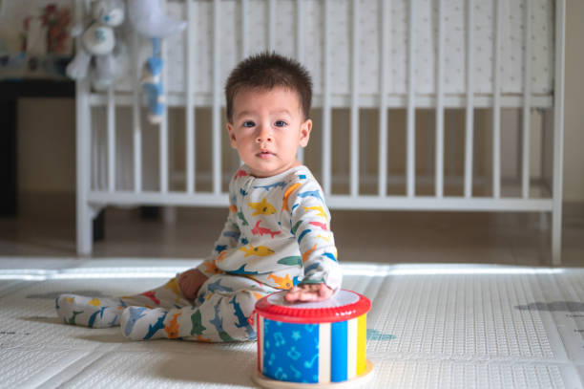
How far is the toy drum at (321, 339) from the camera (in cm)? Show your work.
Endpoints: (256, 339), (366, 339)
True size ~ 13.0 cm
Size in pixels = 366 - 256 = 110 px
Focal length ~ 700 px
Distance = focal length * true size / size in pixels = 700 * 13.0 / 110 = 82.7 cm
